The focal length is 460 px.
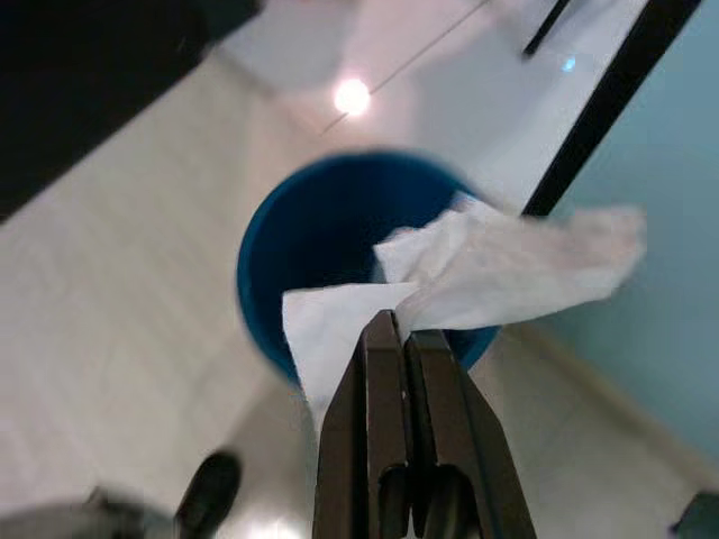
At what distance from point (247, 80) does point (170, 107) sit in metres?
0.169

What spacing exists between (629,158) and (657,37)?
0.324 ft

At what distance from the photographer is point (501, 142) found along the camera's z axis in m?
0.853

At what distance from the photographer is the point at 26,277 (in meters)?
0.845

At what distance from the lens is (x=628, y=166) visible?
35.3 centimetres

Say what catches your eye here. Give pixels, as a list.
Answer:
- white tissue (493, 270)

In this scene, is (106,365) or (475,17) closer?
(106,365)

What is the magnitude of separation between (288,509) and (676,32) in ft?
2.280

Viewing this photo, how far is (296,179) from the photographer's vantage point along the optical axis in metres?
0.507

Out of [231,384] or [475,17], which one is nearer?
[231,384]

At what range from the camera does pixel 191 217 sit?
0.858 m

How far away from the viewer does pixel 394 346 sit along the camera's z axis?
87mm

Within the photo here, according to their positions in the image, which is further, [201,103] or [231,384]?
[201,103]

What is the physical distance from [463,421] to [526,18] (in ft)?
3.513

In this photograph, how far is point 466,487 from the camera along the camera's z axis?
0.064 meters

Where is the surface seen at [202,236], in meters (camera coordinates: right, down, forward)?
(-0.288, -0.058, 0.842)

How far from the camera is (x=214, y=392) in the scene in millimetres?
731

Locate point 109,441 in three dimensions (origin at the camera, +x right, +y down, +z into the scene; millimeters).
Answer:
(-393, 275, 720)
